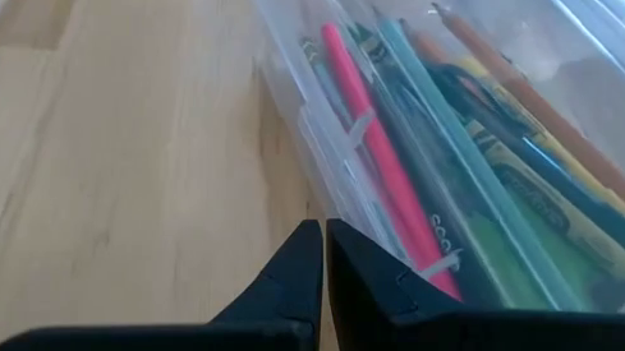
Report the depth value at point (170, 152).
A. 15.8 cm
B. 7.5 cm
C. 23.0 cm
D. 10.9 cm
A.
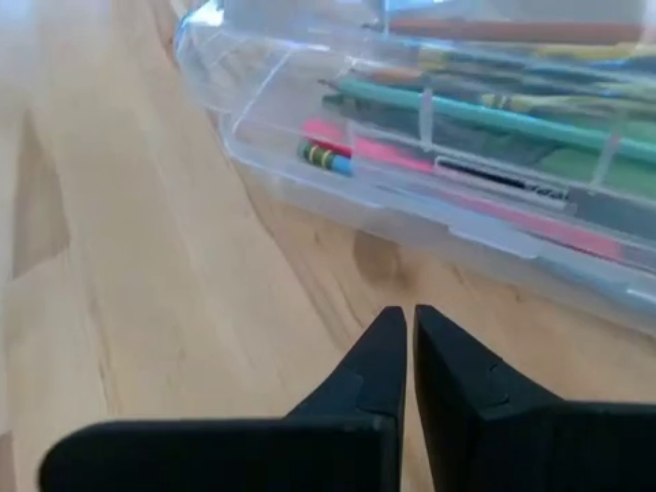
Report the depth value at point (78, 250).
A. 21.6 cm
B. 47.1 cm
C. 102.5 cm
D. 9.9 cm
A.
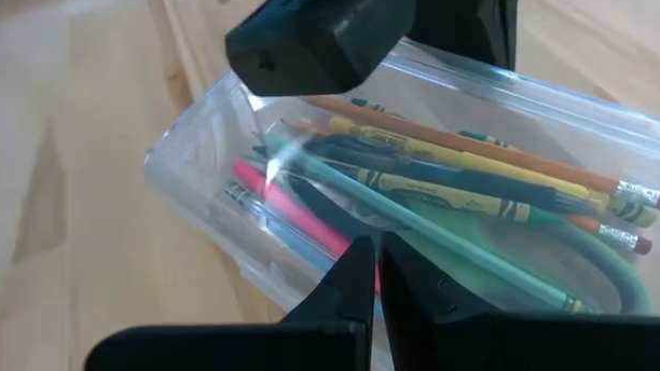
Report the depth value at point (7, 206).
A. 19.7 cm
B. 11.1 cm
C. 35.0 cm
A.
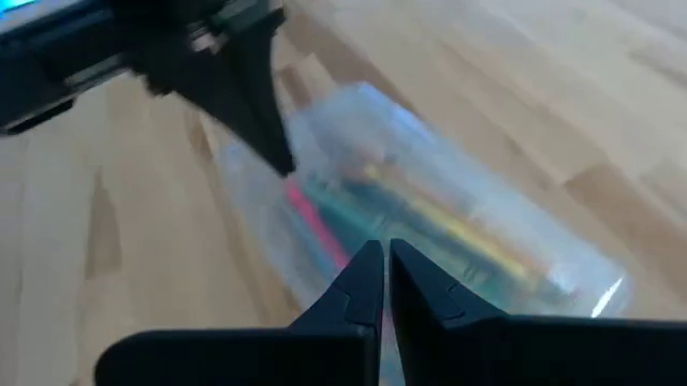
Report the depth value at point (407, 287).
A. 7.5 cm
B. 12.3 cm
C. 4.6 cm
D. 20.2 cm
A.
